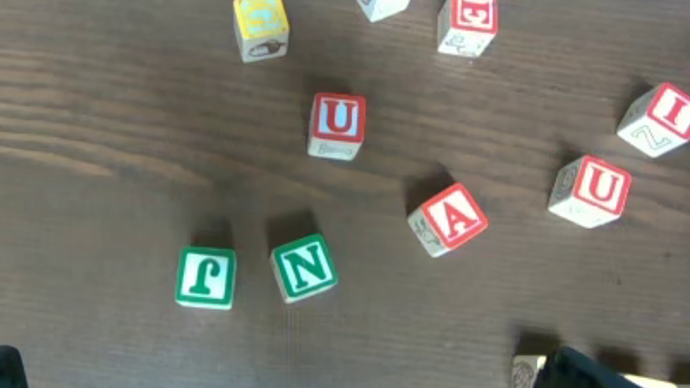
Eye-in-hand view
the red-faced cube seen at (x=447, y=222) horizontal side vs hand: right
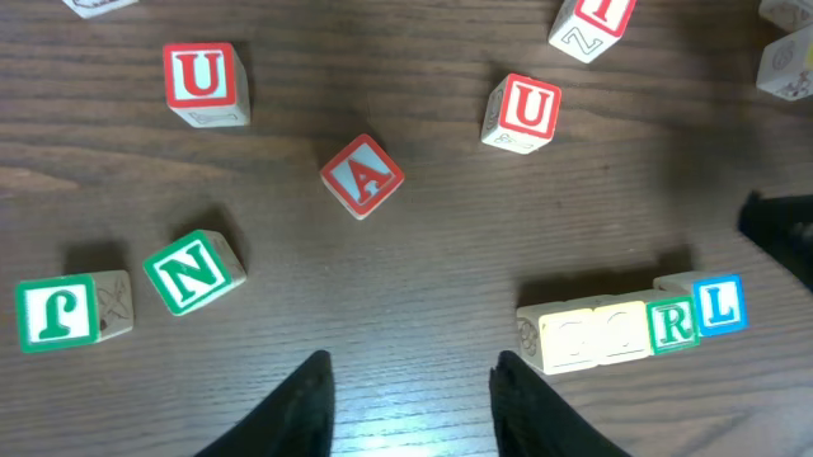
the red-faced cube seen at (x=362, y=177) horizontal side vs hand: left
